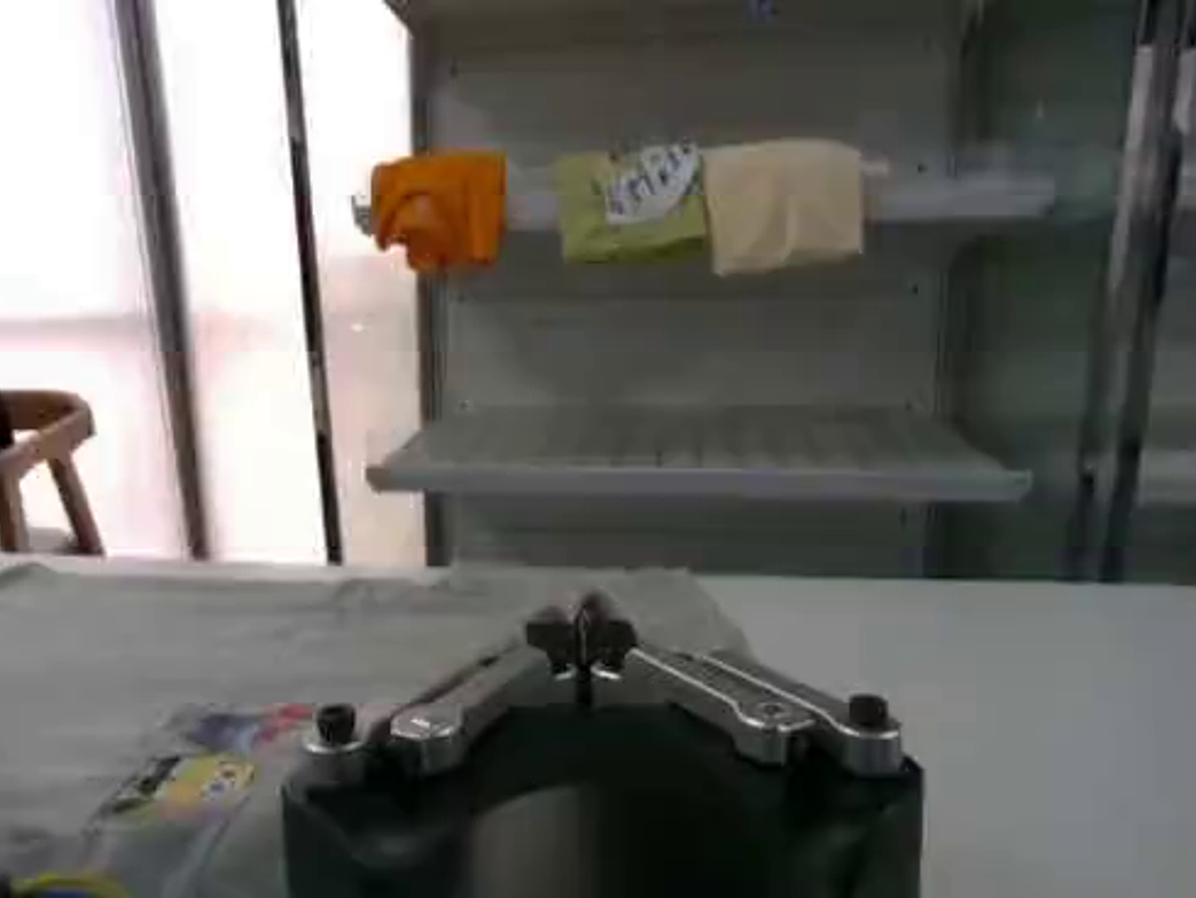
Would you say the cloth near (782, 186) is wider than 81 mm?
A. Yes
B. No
A.
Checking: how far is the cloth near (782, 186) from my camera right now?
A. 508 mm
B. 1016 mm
B.
